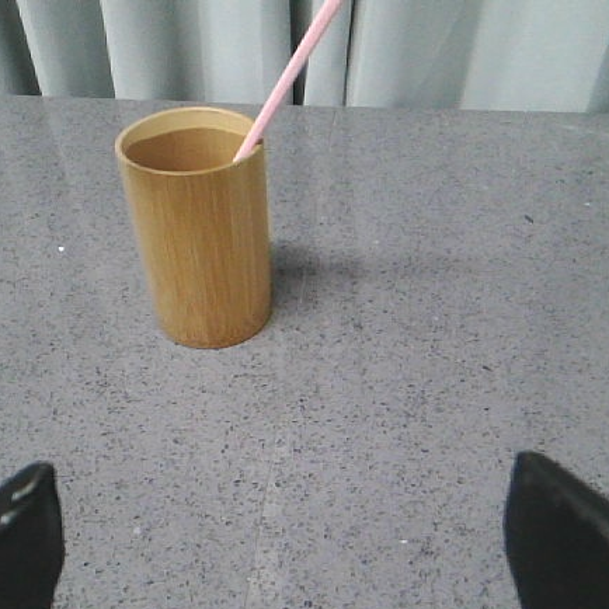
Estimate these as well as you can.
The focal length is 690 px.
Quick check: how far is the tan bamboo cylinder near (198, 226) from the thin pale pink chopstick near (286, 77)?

Approximately 9.0 centimetres.

